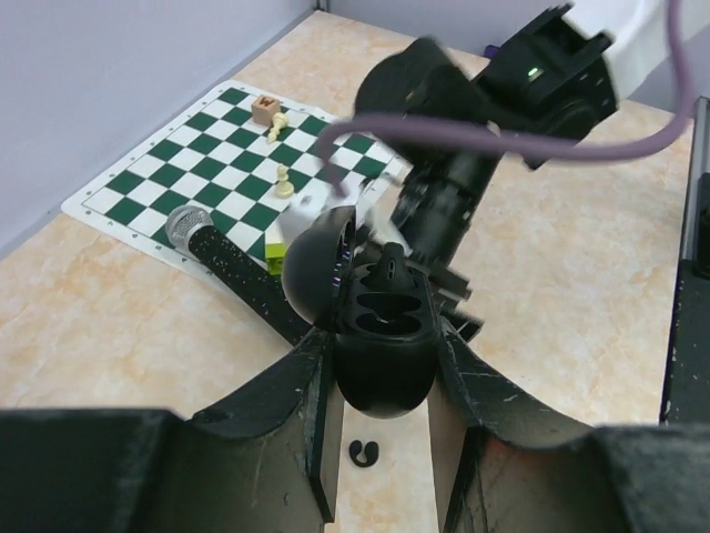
Input: distance from camera to the surface at (357, 439)?
Output: about 43.3 centimetres
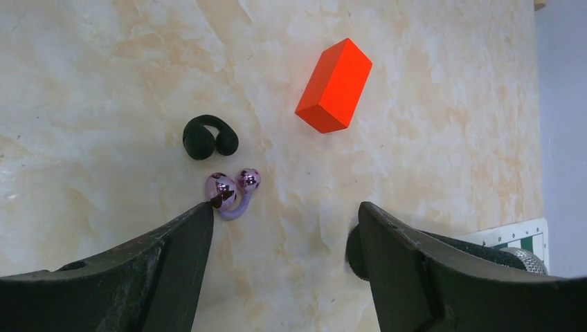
Input: distance from camera to the surface at (430, 263)?
Output: about 7.6 centimetres
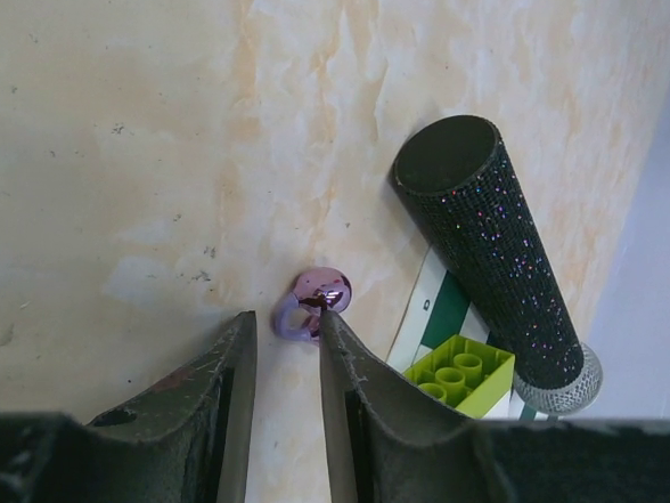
Input: distance from camera to the surface at (446, 334)?
Output: about 25.2 centimetres
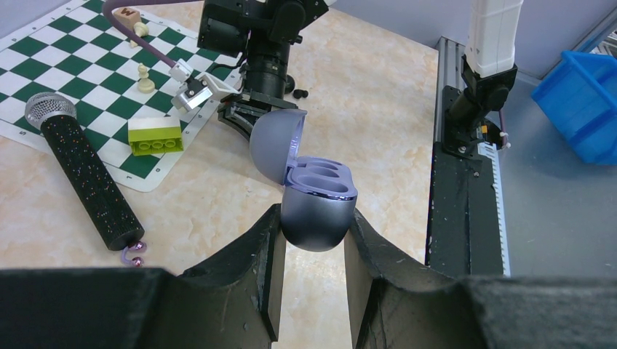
Input: distance from camera to the surface at (136, 162)?
Output: about 41.7 centimetres
